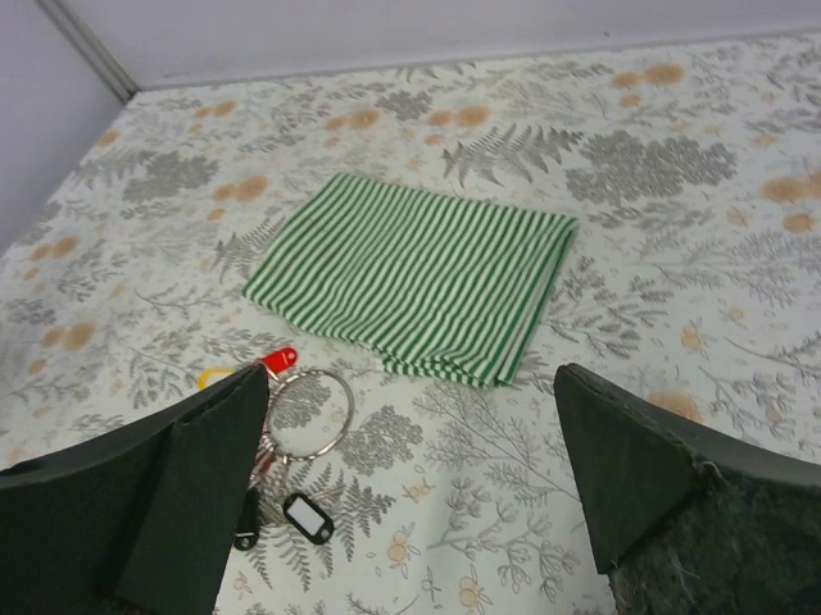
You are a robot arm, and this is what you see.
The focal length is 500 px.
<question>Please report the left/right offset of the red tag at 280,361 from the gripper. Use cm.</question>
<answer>Left by 12.7 centimetres</answer>
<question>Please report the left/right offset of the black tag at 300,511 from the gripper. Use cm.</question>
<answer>Left by 8.9 centimetres</answer>
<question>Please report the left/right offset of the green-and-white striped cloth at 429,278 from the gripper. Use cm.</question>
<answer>Right by 1.3 centimetres</answer>
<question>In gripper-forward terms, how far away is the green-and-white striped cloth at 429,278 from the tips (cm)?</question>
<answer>About 24.7 centimetres</answer>
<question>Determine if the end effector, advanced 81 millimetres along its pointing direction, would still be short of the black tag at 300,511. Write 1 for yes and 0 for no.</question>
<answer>0</answer>
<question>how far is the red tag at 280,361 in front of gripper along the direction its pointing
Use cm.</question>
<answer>About 18.7 centimetres</answer>
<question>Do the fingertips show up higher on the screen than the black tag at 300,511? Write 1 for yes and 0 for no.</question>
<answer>1</answer>
